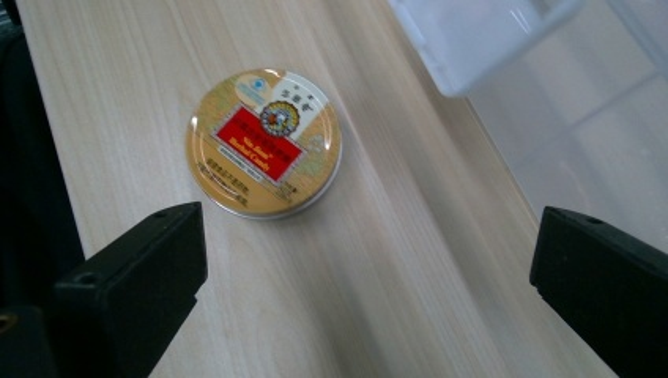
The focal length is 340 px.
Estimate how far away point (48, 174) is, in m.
0.230
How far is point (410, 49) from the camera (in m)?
0.190
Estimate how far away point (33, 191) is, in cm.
23.0
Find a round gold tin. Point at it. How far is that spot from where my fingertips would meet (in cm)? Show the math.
Where the fingertips would meet: pixel (360, 208), depth ≈ 11.2 cm
Round gold tin: pixel (263, 139), depth ≈ 15.3 cm
Forward = object depth - fingertip depth = 15.3 - 11.2 = 4.1 cm
Right of the fingertips ≈ -4.0 cm
Down from the fingertips ≈ -2.9 cm
Distance = √(forward² + right² + down²) = √(4.1² + (-4.0)² + (-2.9)²) = 6.4 cm
